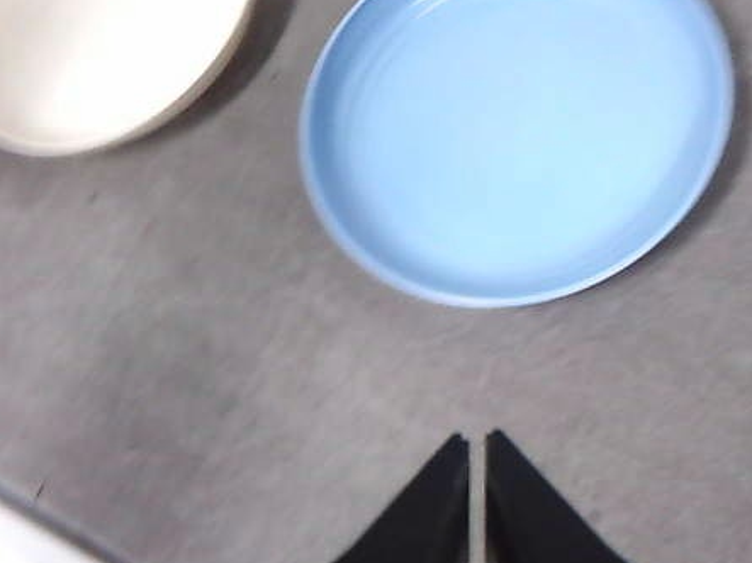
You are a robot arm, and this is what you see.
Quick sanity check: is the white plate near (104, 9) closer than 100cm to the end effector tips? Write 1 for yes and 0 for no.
1

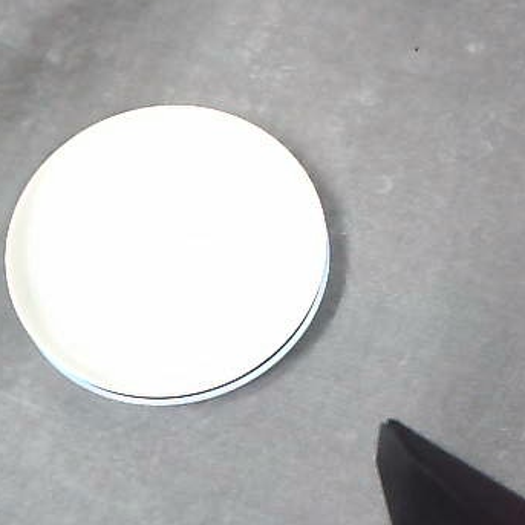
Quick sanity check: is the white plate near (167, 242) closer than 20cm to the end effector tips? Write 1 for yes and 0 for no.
0

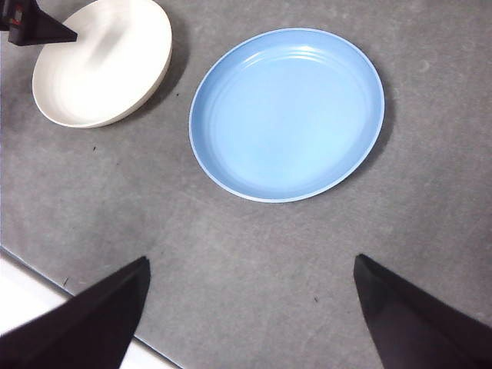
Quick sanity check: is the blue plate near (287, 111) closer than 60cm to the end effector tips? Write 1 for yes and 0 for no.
1

